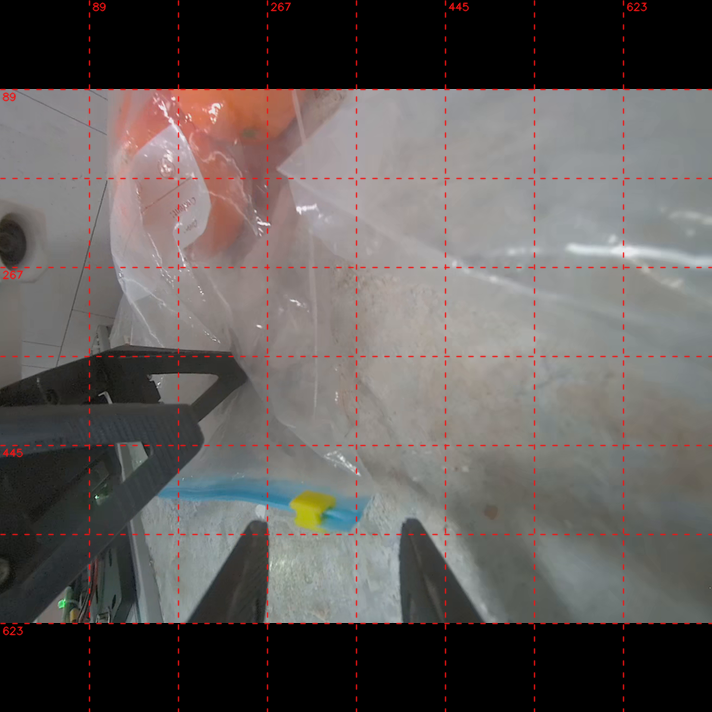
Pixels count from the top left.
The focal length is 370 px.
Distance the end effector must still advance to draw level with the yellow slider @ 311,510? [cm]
2.2 cm
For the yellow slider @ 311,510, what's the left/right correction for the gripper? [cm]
left by 0.9 cm
